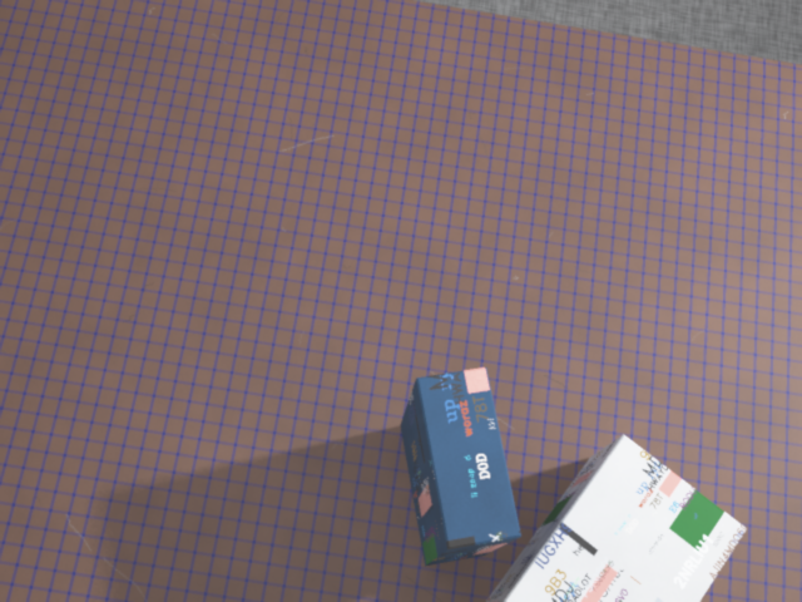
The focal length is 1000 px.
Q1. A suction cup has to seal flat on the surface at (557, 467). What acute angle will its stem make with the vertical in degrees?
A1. 0 degrees

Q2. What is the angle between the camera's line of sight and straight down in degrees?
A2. 19 degrees

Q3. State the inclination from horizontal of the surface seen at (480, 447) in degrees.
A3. 0 degrees

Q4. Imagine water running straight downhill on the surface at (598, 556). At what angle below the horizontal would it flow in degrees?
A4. 0 degrees

